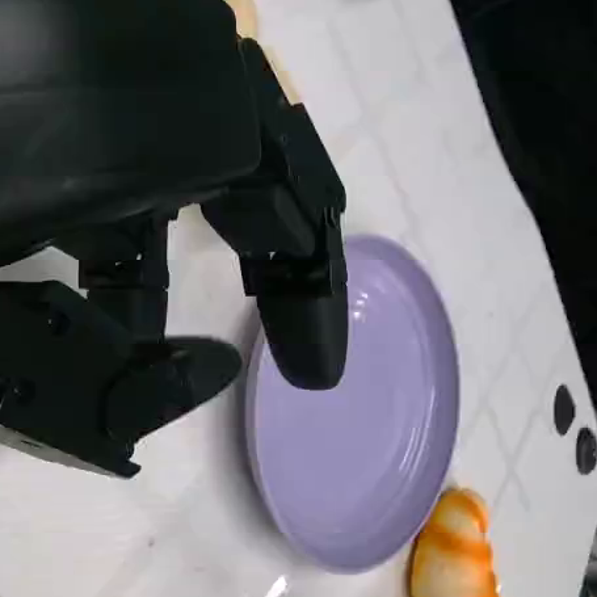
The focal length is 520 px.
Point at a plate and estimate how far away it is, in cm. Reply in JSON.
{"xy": [368, 434], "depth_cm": 34.3}
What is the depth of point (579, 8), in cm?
67.6
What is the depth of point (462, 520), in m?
0.378
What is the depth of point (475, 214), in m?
0.479
